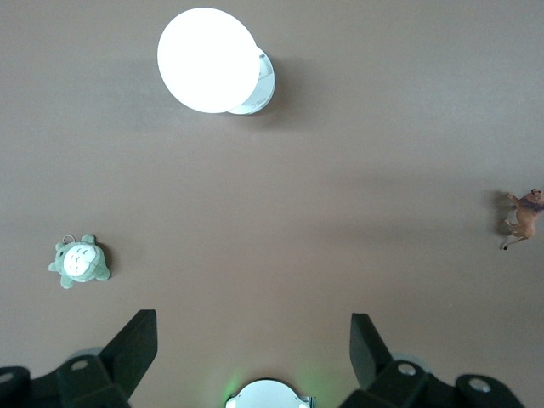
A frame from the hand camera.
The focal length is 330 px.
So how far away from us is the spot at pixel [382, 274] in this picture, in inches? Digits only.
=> 26.0
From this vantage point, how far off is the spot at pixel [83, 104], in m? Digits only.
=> 0.608
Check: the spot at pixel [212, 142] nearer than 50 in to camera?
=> yes
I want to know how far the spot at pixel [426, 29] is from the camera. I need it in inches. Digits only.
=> 22.0
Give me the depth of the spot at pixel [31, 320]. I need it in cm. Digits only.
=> 71.5
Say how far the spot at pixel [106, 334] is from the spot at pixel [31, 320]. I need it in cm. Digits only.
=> 16.8
